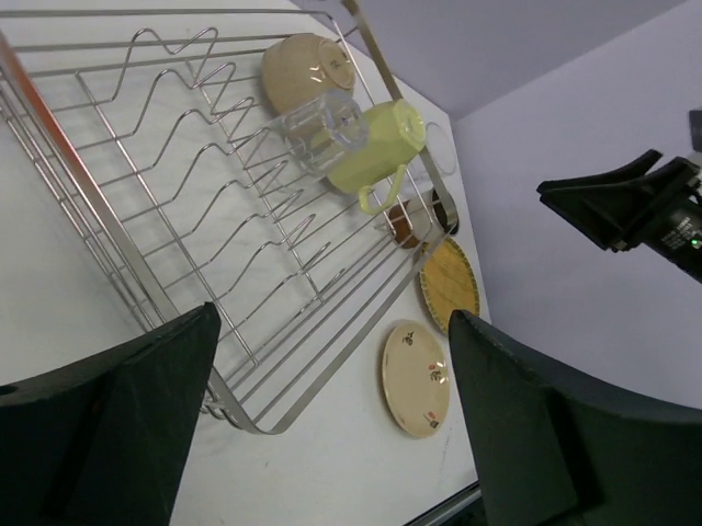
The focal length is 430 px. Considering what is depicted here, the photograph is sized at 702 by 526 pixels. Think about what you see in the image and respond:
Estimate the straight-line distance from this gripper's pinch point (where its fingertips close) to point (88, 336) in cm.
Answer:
24.3

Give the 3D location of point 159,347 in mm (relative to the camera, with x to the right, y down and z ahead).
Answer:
(-47, 20, 105)

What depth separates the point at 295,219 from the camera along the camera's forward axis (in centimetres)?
49.4

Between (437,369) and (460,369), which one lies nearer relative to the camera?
(460,369)

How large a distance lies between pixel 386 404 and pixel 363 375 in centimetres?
5.4

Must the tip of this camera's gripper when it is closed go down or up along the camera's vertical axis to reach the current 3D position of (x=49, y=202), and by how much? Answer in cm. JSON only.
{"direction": "up", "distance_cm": 6.4}

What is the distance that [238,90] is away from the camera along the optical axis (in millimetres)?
476

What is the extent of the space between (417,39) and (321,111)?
0.410 meters

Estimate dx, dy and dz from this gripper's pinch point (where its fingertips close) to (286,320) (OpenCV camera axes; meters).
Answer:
(-0.059, 0.039, 0.299)

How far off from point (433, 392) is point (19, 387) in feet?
1.896

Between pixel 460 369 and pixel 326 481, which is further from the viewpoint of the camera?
pixel 326 481

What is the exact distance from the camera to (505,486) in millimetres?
98

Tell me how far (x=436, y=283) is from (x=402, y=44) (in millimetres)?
403

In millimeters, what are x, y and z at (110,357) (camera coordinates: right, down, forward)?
(-55, 21, 97)

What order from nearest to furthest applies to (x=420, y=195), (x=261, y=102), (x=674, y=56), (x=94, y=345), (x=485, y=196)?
1. (x=94, y=345)
2. (x=261, y=102)
3. (x=420, y=195)
4. (x=674, y=56)
5. (x=485, y=196)

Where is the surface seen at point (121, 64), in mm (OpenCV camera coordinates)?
(-202, -179, 376)

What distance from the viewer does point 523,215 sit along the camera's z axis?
0.848 metres

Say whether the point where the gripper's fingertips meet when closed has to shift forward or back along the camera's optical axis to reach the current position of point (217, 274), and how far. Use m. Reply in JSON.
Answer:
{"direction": "forward", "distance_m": 0.251}

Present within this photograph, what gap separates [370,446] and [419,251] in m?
0.299

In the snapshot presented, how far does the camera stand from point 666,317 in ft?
2.234

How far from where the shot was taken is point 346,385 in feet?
1.608

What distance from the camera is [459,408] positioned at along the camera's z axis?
2.151 ft

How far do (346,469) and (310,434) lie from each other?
64 millimetres

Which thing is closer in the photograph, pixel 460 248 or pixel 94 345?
pixel 94 345

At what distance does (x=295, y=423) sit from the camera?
1.391ft

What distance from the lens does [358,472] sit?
1.542 feet

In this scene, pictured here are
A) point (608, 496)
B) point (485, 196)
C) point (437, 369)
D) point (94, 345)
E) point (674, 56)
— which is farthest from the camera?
point (485, 196)
